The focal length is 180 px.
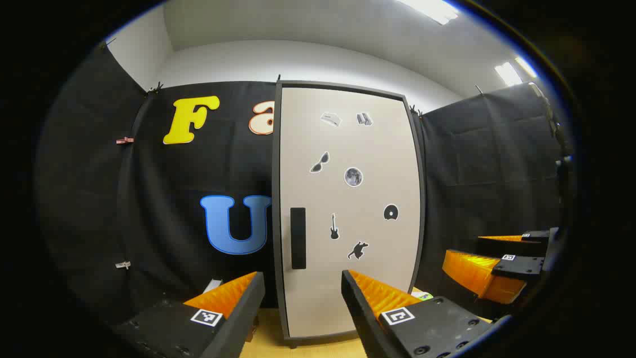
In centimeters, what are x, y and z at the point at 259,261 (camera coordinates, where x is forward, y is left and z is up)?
(77.5, 28.4, -46.6)

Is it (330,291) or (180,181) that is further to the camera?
(180,181)

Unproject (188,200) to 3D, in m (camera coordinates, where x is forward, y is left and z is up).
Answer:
(0.678, 0.601, -0.109)

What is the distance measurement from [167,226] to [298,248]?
70.6 centimetres

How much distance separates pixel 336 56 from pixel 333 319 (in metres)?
1.770

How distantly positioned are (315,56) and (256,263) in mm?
1650

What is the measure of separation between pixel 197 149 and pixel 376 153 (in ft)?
2.609

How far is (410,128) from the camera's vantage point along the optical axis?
0.467 m

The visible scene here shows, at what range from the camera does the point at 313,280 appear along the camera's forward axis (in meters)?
0.358

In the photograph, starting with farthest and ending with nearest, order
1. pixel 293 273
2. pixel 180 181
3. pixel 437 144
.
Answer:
pixel 437 144 → pixel 180 181 → pixel 293 273

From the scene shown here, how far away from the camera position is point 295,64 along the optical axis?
1.071 metres

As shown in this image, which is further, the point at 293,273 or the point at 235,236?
the point at 235,236

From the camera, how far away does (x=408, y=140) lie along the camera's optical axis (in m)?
0.457

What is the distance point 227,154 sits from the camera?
31.40 inches

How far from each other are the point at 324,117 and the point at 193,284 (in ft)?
3.332

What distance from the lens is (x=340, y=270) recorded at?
1.212ft

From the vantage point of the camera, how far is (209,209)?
0.721m

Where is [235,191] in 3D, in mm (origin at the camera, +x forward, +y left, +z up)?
(790, 389, -66)

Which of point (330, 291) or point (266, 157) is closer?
point (330, 291)

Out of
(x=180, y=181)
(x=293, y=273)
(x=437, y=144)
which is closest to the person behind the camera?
(x=293, y=273)

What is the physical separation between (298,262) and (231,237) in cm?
54.2

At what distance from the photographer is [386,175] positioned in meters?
0.426

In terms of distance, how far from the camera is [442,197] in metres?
0.949
